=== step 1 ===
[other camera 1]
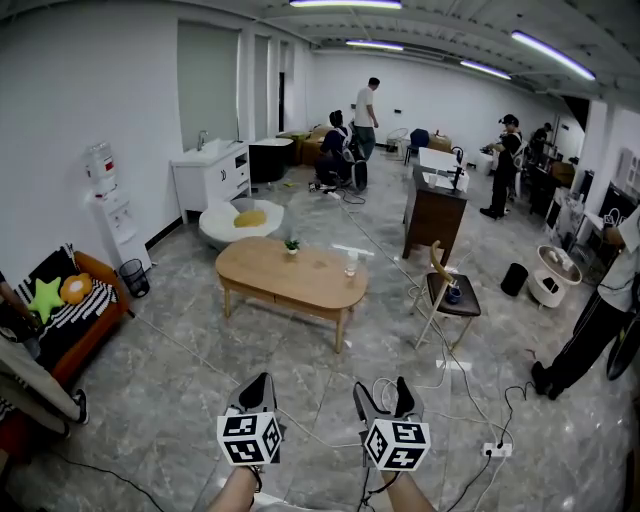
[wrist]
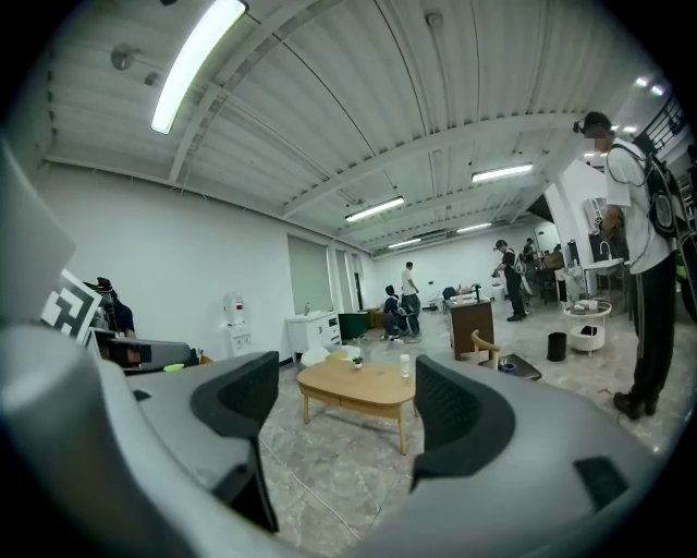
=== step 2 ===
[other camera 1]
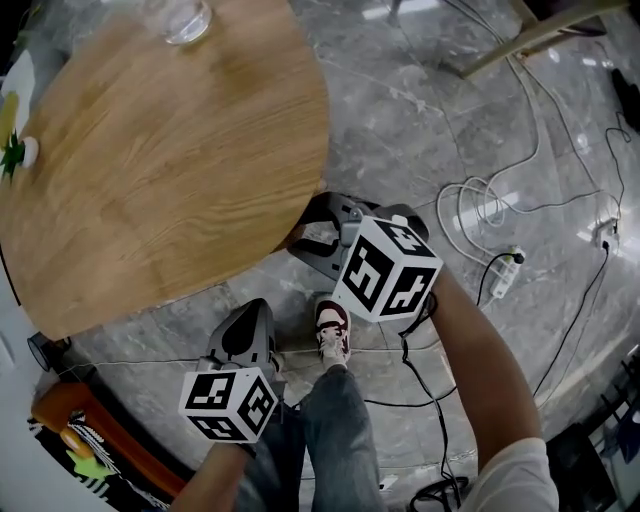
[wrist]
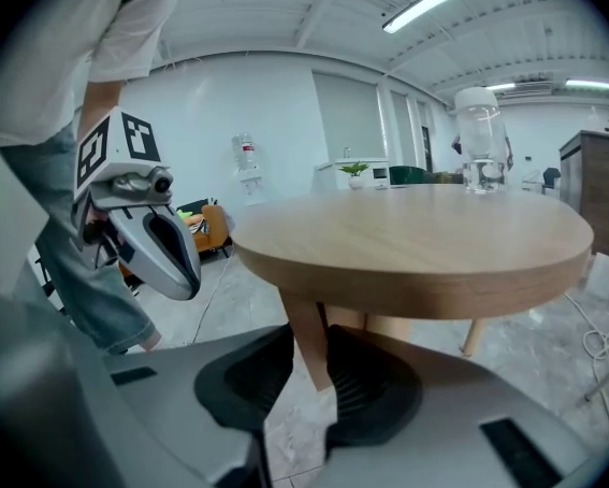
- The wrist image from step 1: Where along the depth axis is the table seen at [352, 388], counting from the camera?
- 0.96 m.
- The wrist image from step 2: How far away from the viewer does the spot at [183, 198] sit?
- 1.73 m.
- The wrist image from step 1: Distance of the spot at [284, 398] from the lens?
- 1.51 m.
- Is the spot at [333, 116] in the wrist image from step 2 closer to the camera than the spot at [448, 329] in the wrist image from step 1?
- Yes.
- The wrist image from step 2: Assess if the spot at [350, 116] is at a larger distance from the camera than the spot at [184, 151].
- Yes.
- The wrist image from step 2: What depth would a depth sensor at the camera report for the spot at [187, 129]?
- 1.54 m.
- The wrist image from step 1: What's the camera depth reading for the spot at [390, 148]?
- 1.88 m.
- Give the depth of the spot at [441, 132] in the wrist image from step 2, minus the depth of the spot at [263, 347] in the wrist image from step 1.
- 0.70 m.
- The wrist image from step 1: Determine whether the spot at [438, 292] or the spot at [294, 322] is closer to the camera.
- The spot at [294, 322].
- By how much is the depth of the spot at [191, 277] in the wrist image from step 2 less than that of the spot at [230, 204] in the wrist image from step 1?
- 2.02 m.
